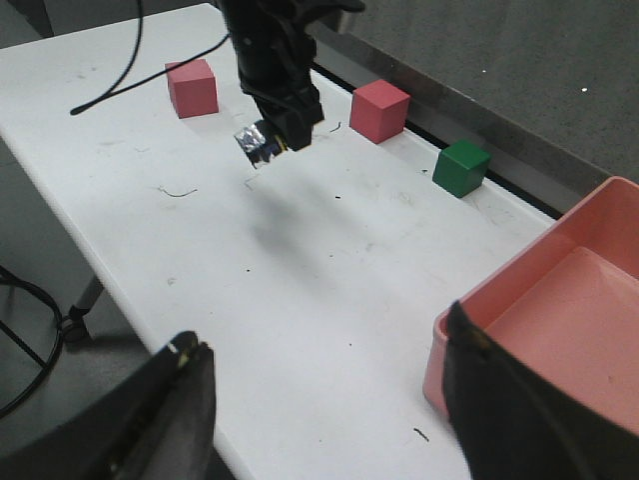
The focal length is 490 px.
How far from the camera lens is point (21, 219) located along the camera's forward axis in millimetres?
1566

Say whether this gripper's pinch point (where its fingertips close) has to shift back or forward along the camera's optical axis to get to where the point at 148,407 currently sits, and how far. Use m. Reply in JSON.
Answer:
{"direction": "back", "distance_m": 0.036}

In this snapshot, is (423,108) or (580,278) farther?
(423,108)

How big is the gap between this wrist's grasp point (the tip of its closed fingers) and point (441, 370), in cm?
31.1

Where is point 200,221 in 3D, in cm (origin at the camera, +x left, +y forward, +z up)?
(13.8, 58.5, 0.8)

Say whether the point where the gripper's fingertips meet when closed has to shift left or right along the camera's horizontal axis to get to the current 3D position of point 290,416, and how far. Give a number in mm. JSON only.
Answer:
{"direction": "left", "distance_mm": 26}

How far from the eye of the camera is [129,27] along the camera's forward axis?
3.068 feet

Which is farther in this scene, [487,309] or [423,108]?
[423,108]

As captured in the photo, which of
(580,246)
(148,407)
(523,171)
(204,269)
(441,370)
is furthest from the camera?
(523,171)

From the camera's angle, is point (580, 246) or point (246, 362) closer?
point (246, 362)

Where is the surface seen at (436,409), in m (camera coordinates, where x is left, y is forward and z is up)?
(-0.107, 0.439, -0.160)

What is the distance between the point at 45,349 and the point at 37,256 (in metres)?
0.330

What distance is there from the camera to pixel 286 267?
0.543m

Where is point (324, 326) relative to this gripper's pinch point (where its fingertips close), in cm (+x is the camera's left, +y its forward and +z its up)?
(-0.6, 37.6, -6.6)

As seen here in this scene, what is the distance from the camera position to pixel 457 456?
0.412 m

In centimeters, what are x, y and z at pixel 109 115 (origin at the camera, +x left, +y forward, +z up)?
(30.3, 72.5, 16.5)

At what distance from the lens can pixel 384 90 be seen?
0.714 meters

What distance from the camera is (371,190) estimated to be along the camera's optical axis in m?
0.648

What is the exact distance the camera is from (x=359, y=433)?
41.9 centimetres

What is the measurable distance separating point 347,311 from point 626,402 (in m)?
0.265

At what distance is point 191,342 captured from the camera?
10.3 centimetres

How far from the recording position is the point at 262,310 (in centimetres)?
50.1

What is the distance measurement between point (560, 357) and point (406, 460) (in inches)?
7.35

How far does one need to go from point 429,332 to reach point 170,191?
355 mm

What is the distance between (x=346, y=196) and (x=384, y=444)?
0.315 metres

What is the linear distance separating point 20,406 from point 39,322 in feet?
0.783

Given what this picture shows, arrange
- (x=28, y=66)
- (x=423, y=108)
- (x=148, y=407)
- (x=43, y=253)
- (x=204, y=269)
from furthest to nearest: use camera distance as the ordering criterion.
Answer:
(x=43, y=253) → (x=28, y=66) → (x=423, y=108) → (x=204, y=269) → (x=148, y=407)
